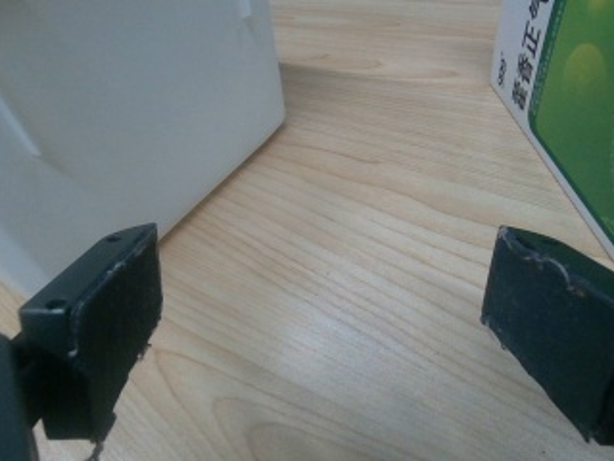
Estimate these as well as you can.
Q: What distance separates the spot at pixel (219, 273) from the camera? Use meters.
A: Around 0.168m.
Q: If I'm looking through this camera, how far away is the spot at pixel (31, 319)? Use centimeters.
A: Maybe 5.9cm.
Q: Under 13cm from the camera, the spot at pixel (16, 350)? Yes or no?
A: yes
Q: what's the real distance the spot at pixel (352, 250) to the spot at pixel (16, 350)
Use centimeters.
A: About 12.4cm.
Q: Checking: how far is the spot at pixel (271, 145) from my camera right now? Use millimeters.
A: About 228mm.
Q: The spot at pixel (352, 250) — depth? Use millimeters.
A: Maybe 167mm.
